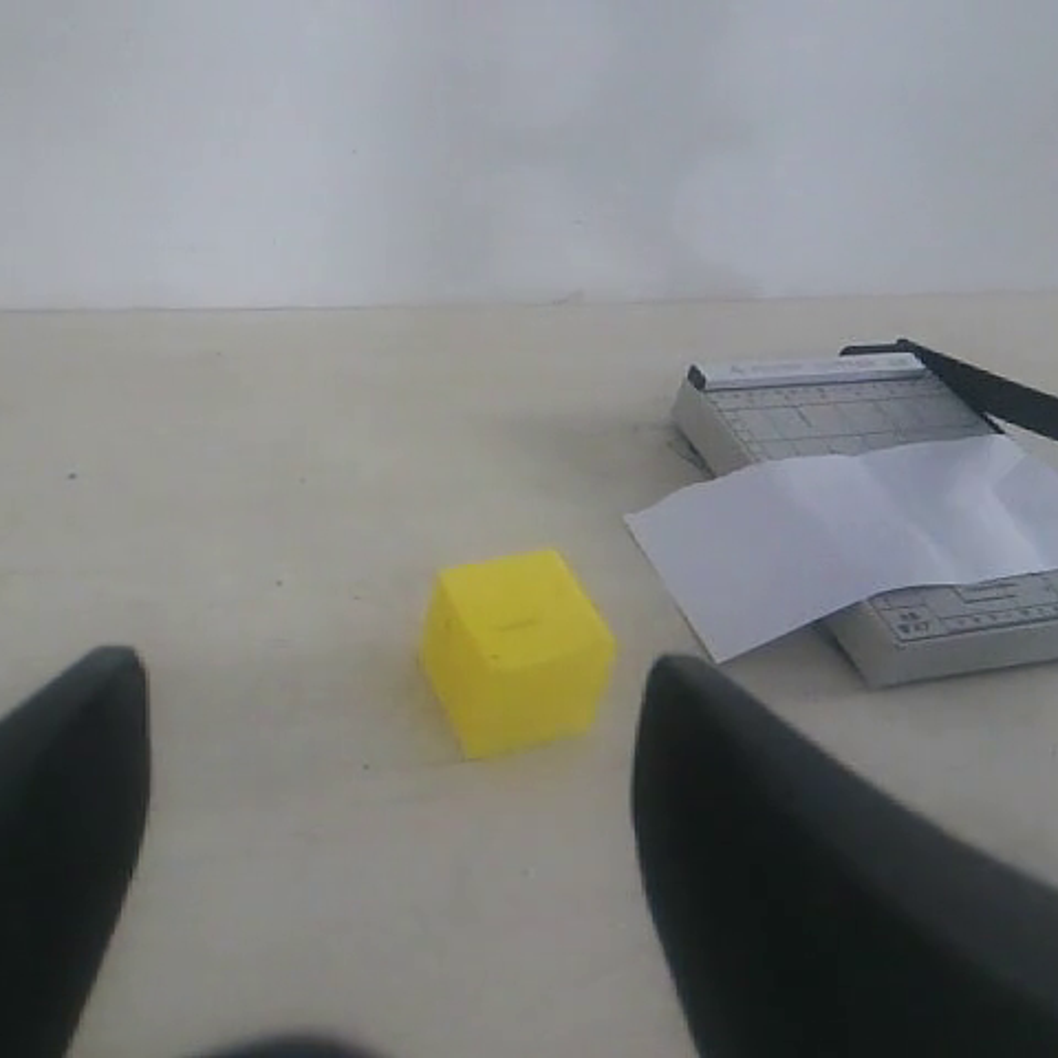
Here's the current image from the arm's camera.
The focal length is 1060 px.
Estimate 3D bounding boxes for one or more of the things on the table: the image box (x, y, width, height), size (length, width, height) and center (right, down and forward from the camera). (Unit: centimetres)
yellow cube: [421, 551, 194, 207]; [6.3, 6.1, 6.4]; [-1.0, 6.0, 48.4] cm

